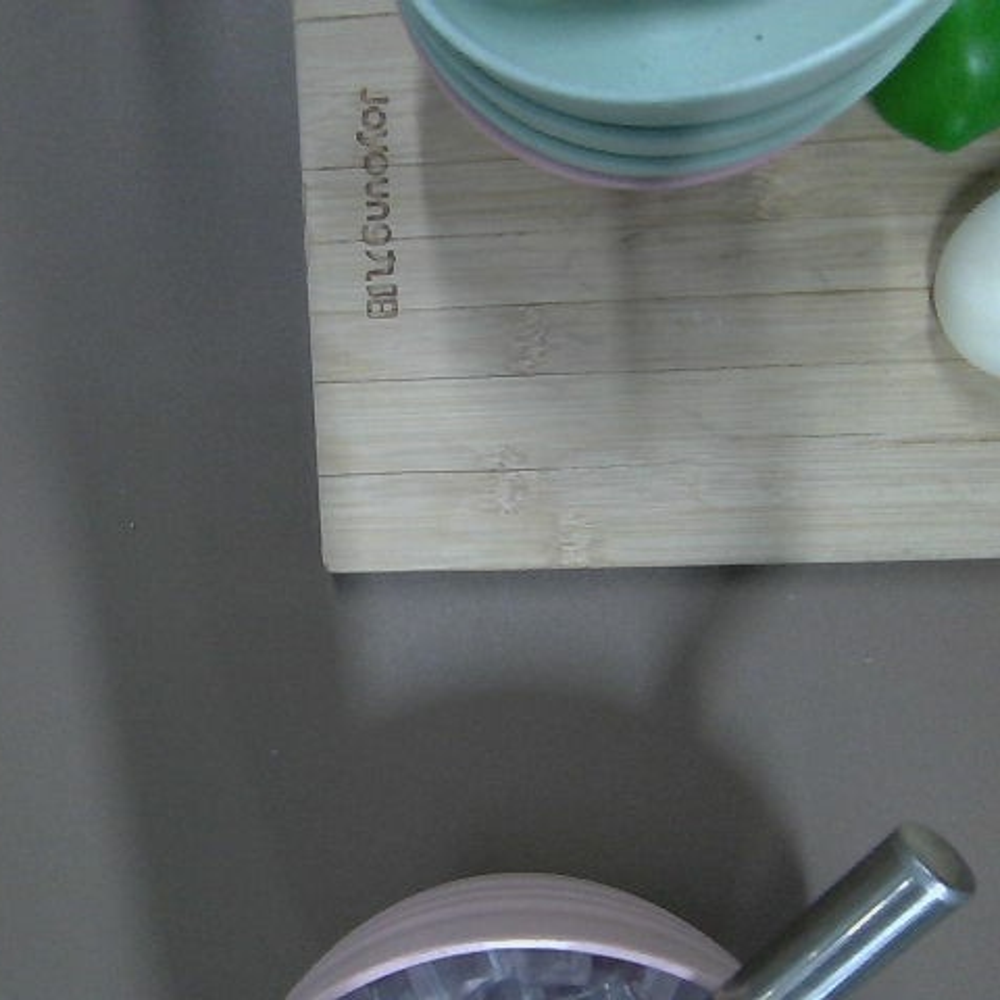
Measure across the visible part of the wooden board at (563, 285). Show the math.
True span ≈ 19.4 cm
Edge pixels: (309, 285), (928, 285)
Apparent span = 928 - 309 = 619 px
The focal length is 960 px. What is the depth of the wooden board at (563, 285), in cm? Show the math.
Depth = focal length * true span / apparent span = 960 * 19.4 / 619 = 30.1 cm
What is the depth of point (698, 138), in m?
0.21
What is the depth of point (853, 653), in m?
0.33
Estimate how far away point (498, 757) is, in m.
0.34
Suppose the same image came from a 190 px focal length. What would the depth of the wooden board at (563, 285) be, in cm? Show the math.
Depth = focal length * true span / apparent span = 190 * 19.4 / 619 = 6.0 cm
